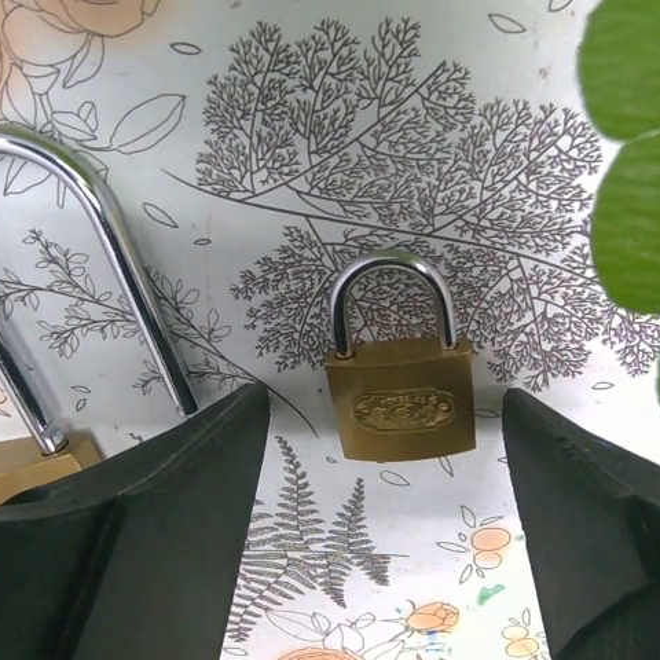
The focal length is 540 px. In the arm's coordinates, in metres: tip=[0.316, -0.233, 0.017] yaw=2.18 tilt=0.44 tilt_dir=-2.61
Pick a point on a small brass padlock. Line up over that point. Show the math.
Small brass padlock: at (403, 399)
Where the gripper would land: (383, 400)
Gap right in the picture: about 0.005 m
Gap up in the picture: about 0.004 m
Picture right, in the arm's axes = (cos(yaw), sin(yaw)) = (cos(2.18), sin(2.18)) = (-0.572, 0.820)
Picture up, in the arm's axes = (-sin(yaw), cos(yaw)) = (-0.820, -0.572)
Move = gap right * picture right + gap up * picture up = 0.005 * (-0.572, 0.820) + 0.004 * (-0.820, -0.572) = (-0.006, 0.002) m
Target = tip + move = (0.316, -0.233) + (-0.006, 0.002) = (0.310, -0.231) m
Distance to move = sqrt((-0.006)^2 + 0.002^2) = 0.006 m
Lined up to begin with (within 0.02 m)? 0.006 < 0.02, so yes
